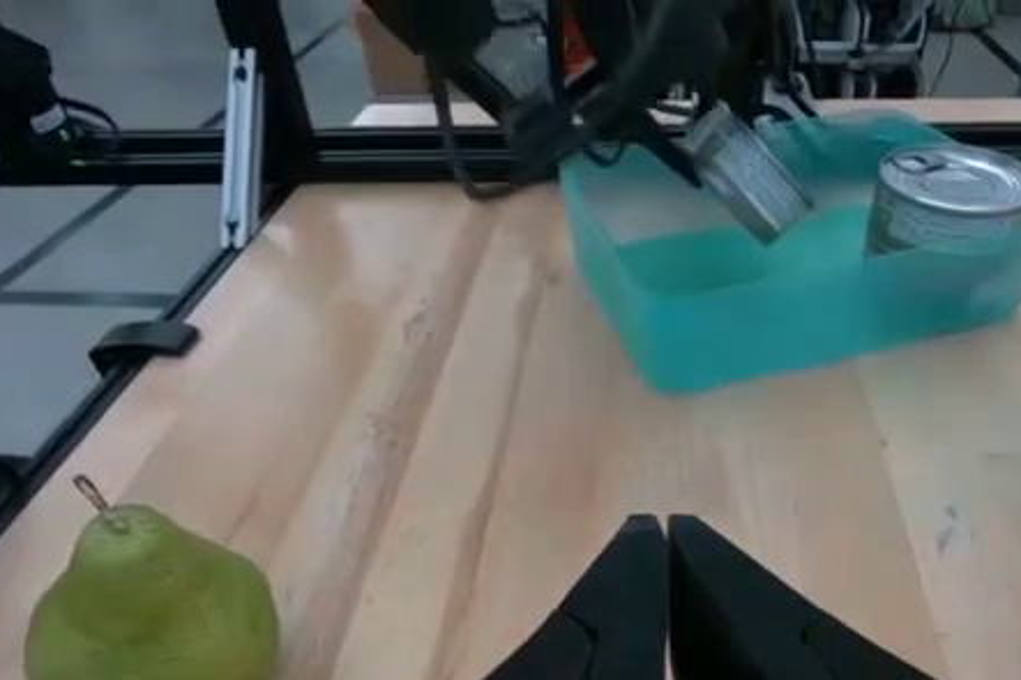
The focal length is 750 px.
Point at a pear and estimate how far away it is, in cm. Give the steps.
Pixel: (150, 621)
Edges: (44, 591), (276, 668)
Size in the image = √((276 − 44)² + (668 − 591)²) = 244 px
Actual size ≈ 7.9 cm
Distance = focal length × actual size ÷ size in the image = 750 × 7.9 ÷ 244 = 24.3 cm
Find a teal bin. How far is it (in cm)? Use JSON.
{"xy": [814, 291], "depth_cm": 38.4}
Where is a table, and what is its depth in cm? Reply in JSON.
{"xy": [399, 395], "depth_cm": 41.5}
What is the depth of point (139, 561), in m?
0.230
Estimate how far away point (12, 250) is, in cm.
231.2
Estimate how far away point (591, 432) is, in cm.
38.7
